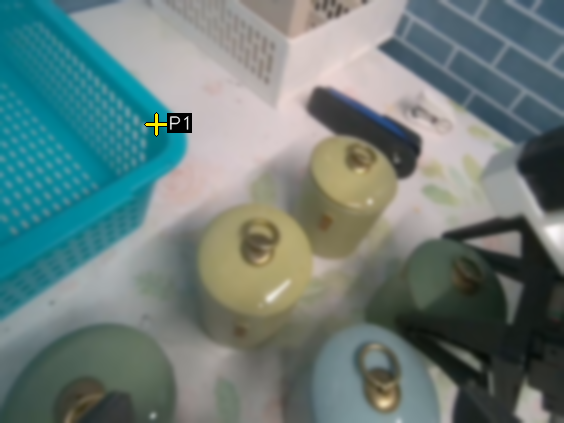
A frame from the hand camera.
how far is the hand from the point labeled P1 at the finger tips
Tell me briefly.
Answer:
0.218 meters from the fingertips.
